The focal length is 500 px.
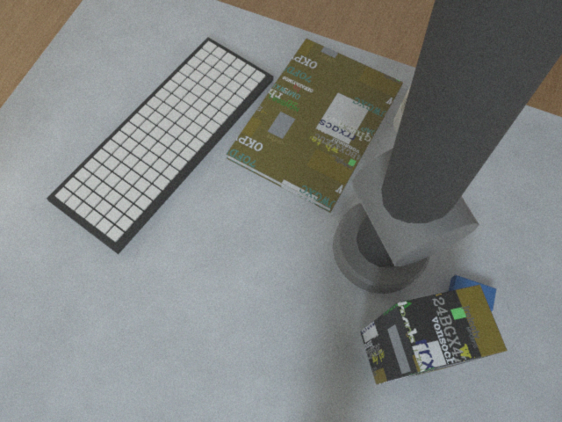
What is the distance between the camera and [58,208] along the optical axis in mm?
667

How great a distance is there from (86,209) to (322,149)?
1.119 feet

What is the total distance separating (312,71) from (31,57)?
1217mm

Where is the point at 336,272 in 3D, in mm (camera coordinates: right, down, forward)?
(74, 81, 663)

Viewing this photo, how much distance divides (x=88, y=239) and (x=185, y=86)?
0.27 meters

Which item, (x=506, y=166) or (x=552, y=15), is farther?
(x=506, y=166)

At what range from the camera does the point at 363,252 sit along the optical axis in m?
0.63

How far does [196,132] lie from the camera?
0.71 m

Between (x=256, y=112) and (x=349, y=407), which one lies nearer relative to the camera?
(x=349, y=407)

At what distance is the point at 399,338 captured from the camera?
1.635 feet

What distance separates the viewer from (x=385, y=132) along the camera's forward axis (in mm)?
756

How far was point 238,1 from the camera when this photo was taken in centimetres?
173.2

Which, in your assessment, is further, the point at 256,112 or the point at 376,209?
the point at 256,112

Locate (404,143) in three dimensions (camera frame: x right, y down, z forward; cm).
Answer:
(9.4, -5.1, 38.3)

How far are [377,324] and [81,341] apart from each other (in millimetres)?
360

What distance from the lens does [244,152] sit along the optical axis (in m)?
0.71

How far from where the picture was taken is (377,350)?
0.58 meters
